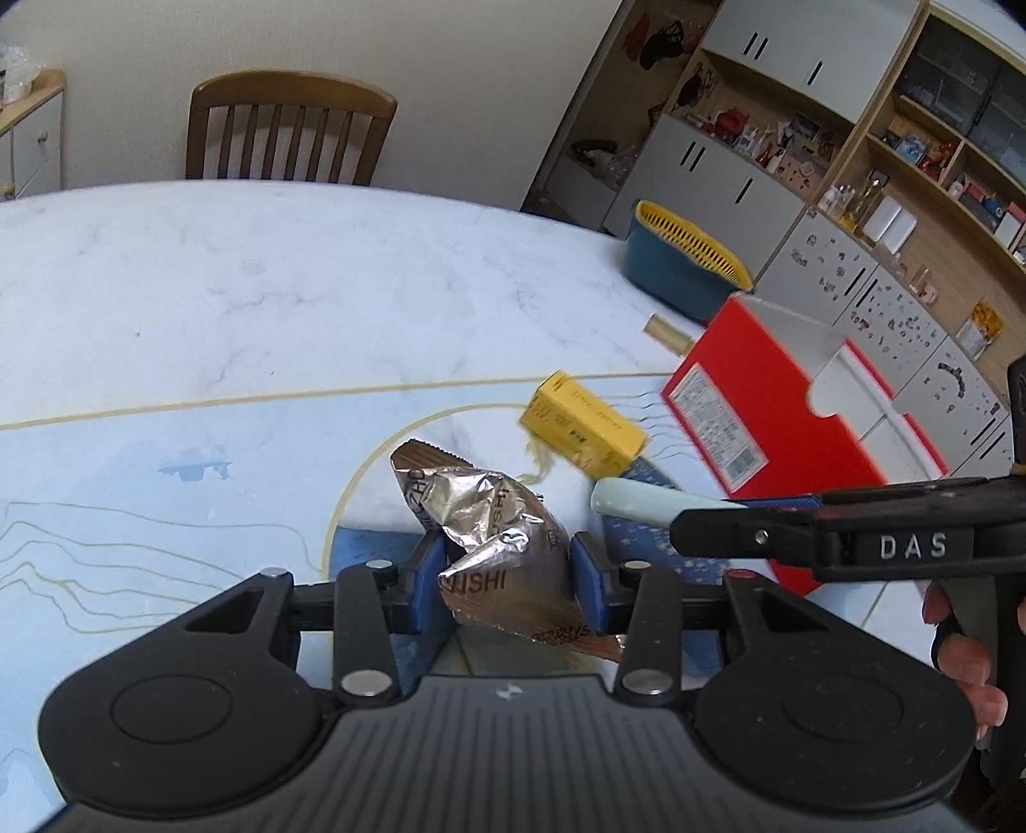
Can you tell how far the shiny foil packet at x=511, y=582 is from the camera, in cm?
It's 13.3 cm away.
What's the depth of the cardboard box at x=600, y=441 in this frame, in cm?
Around 27.5 cm.
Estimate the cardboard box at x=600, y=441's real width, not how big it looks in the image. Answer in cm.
I'd put it at 4.0 cm.
